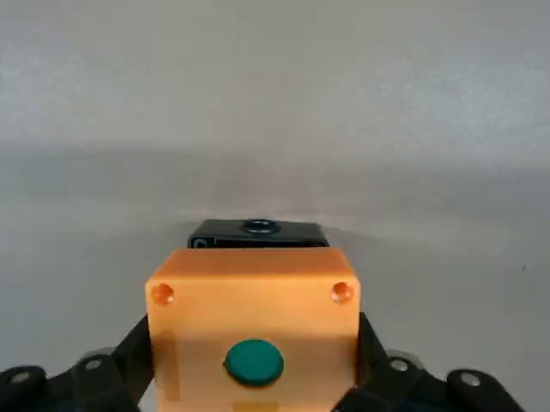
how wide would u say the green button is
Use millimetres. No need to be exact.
20 mm.
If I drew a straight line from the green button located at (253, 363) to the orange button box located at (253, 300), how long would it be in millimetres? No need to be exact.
24 mm.
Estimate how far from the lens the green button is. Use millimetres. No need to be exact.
120 mm.
